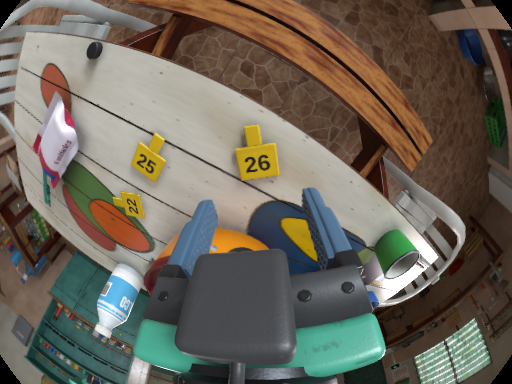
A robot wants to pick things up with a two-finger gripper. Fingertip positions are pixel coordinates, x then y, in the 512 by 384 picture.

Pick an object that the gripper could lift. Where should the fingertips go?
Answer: [[92, 67], [102, 33]]

